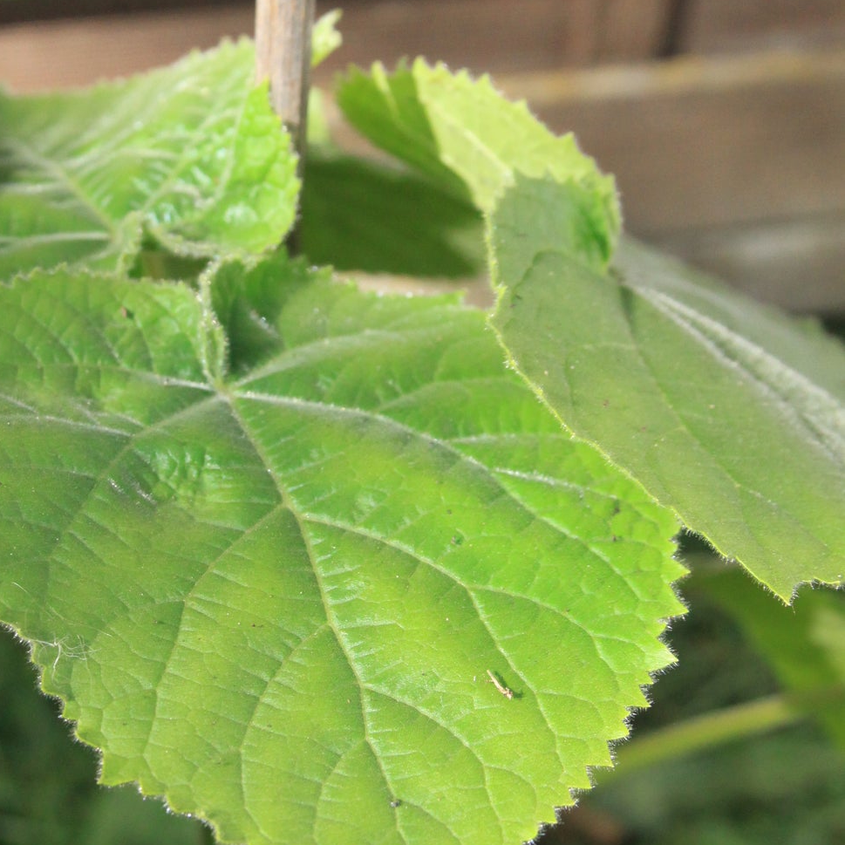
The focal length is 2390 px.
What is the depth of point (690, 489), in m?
0.503
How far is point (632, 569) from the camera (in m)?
0.508
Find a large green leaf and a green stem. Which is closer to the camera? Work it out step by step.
Large green leaf: pixel (302, 565), depth ≈ 51.0 cm
Green stem: pixel (710, 731), depth ≈ 67.9 cm
Comparison: 51.0 < 67.9
Answer: large green leaf
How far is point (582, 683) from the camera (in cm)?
49.2
